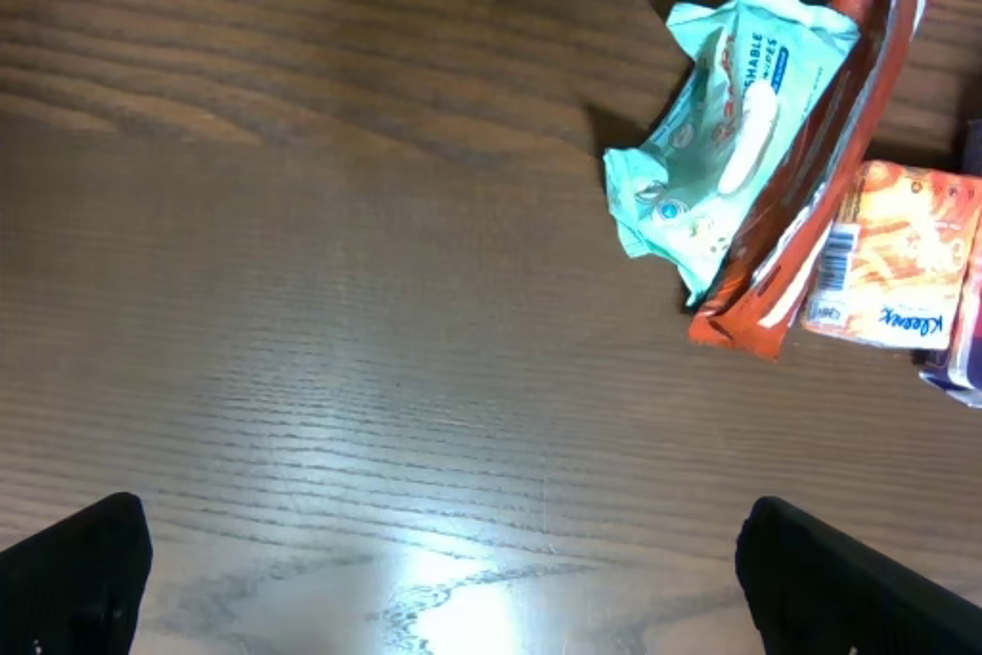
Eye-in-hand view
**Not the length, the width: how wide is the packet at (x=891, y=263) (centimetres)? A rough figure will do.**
About 6 centimetres

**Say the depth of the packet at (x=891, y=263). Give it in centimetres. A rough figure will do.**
About 25 centimetres

